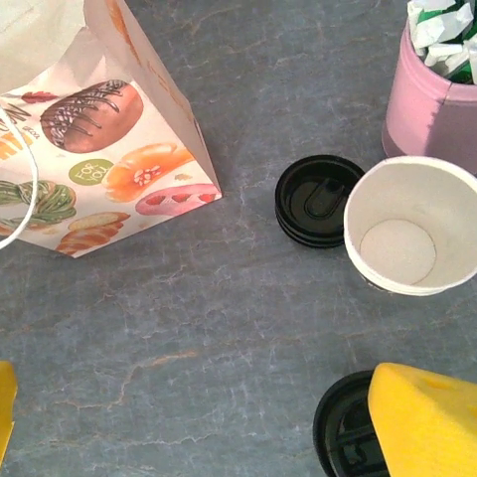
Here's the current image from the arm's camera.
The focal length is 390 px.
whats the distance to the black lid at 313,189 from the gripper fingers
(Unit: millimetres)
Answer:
331mm
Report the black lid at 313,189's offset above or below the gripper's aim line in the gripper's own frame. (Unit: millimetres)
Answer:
57mm down
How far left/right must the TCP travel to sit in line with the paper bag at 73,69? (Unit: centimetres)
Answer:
7.0cm left
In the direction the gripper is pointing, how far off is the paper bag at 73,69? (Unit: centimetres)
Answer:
17.5cm
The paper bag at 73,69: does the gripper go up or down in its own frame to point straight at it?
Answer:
up
